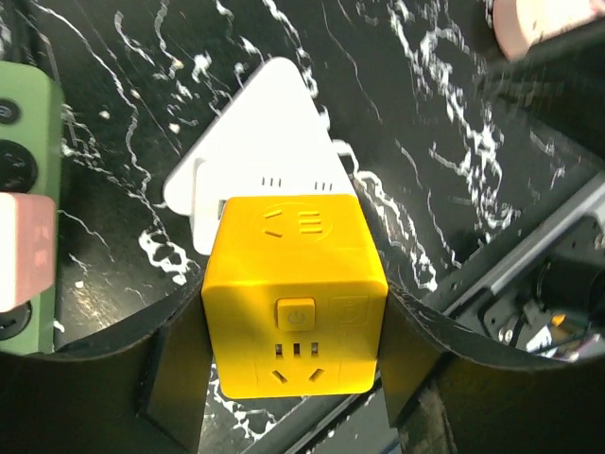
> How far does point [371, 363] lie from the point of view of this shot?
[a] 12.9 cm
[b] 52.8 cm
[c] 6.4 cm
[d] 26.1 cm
a
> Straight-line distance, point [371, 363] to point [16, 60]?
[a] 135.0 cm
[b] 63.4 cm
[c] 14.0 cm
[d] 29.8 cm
d
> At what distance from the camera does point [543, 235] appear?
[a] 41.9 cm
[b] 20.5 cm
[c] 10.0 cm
a
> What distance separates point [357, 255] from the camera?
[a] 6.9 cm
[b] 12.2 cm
b
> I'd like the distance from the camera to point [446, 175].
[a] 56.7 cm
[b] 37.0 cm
b
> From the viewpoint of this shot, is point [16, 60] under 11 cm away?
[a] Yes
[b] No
b
